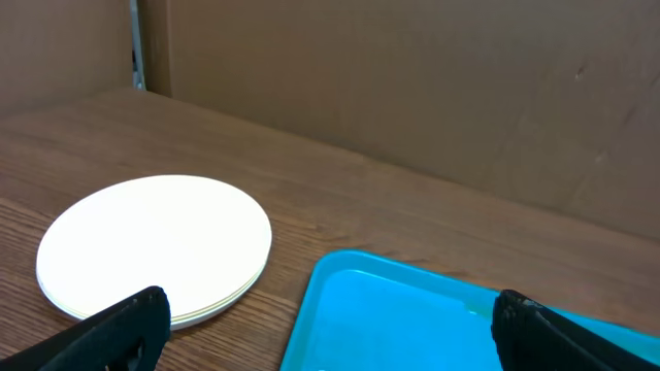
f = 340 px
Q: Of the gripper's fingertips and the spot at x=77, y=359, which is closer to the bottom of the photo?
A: The spot at x=77, y=359.
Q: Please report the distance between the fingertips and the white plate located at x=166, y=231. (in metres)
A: 0.286m.
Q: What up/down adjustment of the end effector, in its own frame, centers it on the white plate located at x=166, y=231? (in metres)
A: Down: 0.113m.
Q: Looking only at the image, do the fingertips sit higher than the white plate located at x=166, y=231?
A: No.
